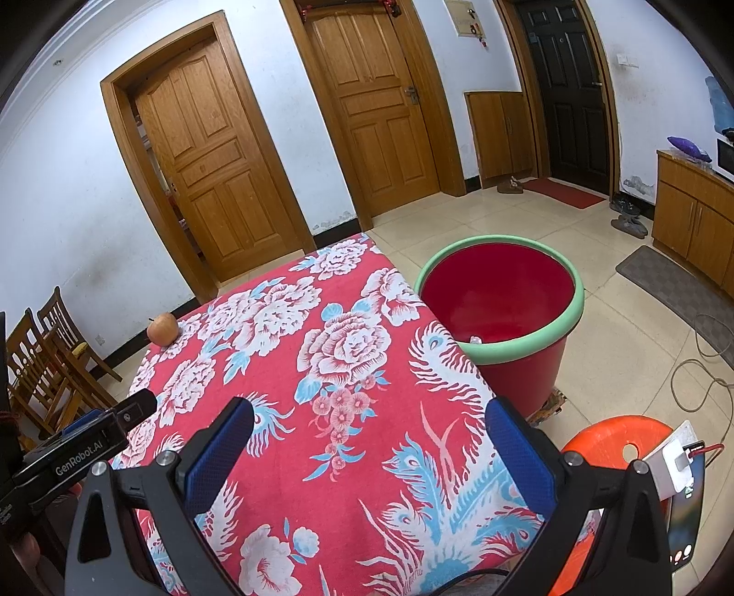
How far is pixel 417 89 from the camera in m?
1.69

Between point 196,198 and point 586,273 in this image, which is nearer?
point 586,273

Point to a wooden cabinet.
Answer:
(693, 219)

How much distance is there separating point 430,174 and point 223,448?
256.0 cm

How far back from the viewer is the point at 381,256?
459 millimetres

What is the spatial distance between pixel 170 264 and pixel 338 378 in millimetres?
1967

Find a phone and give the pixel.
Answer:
(683,504)

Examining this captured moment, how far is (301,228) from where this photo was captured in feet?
6.11

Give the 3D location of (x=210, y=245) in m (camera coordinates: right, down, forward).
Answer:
(-1.266, -0.586, 1.957)

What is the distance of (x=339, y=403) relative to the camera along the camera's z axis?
0.26 meters

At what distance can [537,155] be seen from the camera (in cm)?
198.8

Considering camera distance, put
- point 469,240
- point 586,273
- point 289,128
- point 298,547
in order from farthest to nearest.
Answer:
1. point 289,128
2. point 586,273
3. point 469,240
4. point 298,547

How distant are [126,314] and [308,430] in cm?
232.4

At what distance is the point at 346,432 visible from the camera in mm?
232

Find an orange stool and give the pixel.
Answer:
(610, 441)

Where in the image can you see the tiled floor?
(706, 362)

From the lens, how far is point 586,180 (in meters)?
1.71

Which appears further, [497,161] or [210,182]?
[497,161]

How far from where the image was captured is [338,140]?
1605mm

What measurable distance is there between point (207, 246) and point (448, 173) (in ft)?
6.80

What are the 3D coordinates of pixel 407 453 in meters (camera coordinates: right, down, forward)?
(0.031, 0.106, 0.202)
